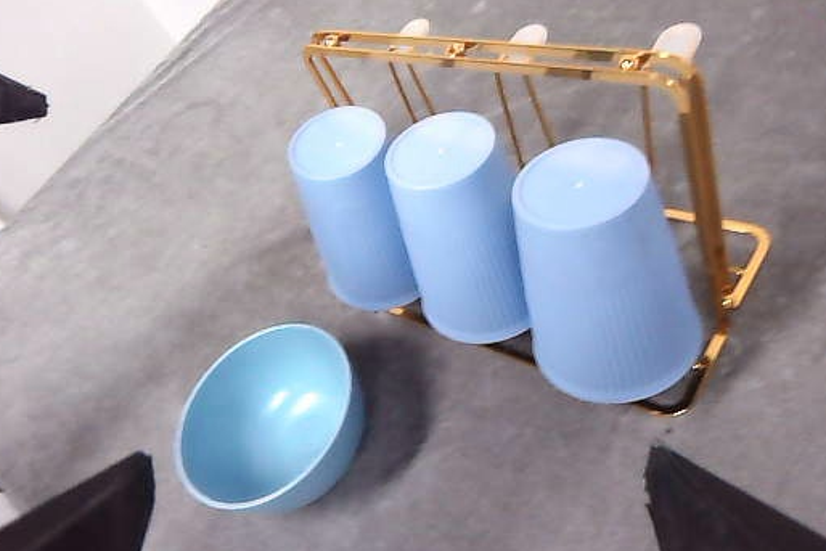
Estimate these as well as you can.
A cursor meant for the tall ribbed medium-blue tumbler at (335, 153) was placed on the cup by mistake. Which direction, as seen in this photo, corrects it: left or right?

left

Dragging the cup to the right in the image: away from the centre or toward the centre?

away from the centre

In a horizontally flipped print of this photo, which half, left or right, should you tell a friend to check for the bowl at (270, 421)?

right

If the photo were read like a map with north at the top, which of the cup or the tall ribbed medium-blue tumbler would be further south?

the cup

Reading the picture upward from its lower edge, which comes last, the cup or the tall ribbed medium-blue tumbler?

the tall ribbed medium-blue tumbler

